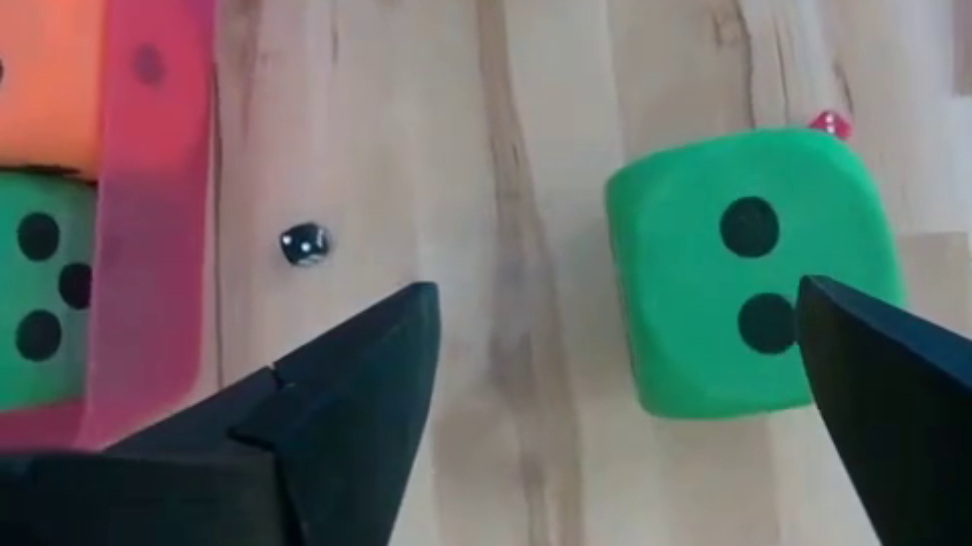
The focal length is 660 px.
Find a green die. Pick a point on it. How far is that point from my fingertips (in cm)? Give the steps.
Where the fingertips would meet: at (633, 317), depth: about 10.9 cm
Green die: at (746, 211), depth: about 18.6 cm
Forward = object depth - fingertip depth = 18.6 - 10.9 = 7.7 cm
Right of the fingertips: about 3.9 cm
Down from the fingertips: about -1.7 cm
Distance = sqrt(forward^2 + right^2 + down^2) = sqrt(7.7^2 + 3.9^2 + (-1.7)^2) = 8.8 cm
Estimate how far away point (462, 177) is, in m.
0.274
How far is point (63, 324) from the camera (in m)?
0.222
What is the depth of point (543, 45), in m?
0.280
